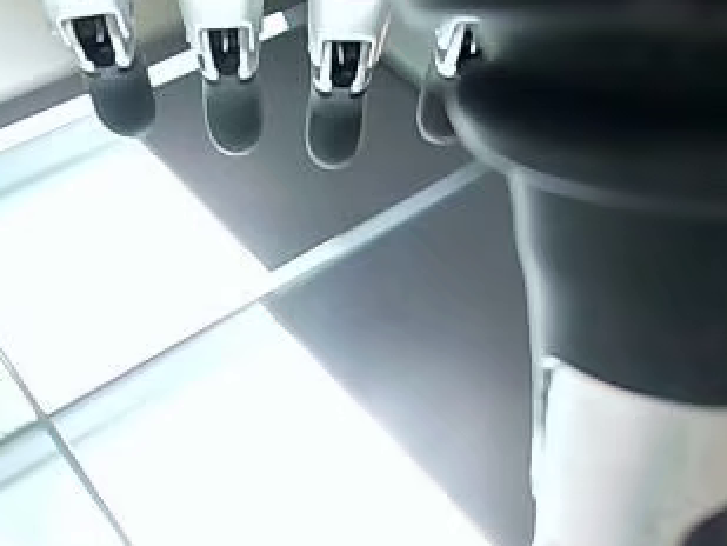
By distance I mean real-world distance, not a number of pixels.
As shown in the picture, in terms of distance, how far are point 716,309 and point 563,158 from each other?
1.6cm

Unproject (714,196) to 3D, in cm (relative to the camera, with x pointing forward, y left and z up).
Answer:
(5.2, -2.3, 0.5)

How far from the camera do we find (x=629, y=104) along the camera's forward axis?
0.178ft

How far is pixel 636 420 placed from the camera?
70 millimetres

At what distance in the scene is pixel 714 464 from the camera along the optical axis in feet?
0.220

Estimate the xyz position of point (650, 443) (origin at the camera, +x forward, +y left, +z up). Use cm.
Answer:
(7.0, -2.7, -1.6)

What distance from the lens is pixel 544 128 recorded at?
0.191 feet

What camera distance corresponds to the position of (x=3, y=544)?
83.29 inches

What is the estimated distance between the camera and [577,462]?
0.077 m

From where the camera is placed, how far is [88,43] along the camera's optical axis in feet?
0.471

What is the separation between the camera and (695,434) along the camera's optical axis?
6.6 centimetres

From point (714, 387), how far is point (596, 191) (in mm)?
20

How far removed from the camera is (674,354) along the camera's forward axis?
0.063m

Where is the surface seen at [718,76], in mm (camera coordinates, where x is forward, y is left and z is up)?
(52, -23, 12)
